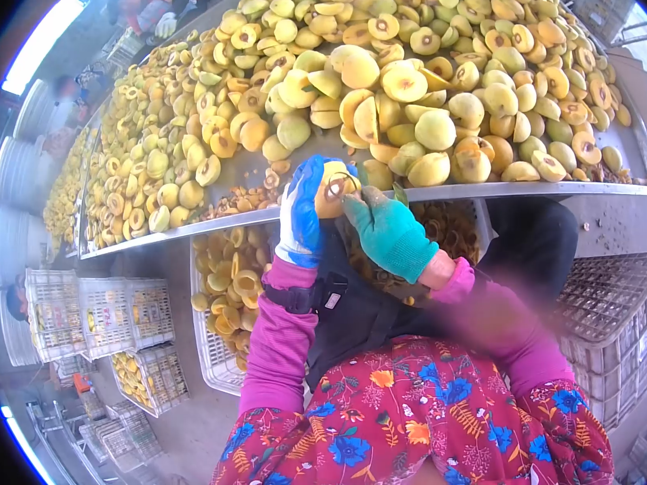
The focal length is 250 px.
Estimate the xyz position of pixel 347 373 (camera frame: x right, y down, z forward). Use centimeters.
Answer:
(2.7, 16.1, 27.5)

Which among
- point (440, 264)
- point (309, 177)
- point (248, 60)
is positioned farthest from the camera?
point (248, 60)

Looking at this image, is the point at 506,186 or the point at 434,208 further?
the point at 434,208

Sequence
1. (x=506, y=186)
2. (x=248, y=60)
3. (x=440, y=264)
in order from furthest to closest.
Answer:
(x=248, y=60) > (x=506, y=186) > (x=440, y=264)

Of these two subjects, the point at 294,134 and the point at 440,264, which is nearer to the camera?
the point at 440,264

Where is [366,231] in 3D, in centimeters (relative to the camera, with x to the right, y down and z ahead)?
(4.6, -1.2, 26.1)

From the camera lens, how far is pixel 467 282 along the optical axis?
0.739ft

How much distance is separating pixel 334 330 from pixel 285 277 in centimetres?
19.1

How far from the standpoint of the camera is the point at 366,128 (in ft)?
1.128

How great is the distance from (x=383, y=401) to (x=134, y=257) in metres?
1.633

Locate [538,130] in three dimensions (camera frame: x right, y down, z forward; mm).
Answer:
(393, -216, 296)

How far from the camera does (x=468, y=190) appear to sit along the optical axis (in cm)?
31.3

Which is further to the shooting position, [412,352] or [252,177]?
[252,177]

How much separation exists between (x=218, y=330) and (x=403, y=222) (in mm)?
656

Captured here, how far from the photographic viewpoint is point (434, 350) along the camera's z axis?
0.265 meters

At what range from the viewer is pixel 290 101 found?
399 mm

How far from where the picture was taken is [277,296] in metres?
0.306

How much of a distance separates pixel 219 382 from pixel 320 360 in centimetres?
49.1

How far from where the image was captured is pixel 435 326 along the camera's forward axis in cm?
38.0

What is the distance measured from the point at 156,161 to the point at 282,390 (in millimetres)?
629

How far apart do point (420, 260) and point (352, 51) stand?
352mm

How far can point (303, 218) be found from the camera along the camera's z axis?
0.274 metres

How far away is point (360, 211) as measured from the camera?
26.8cm
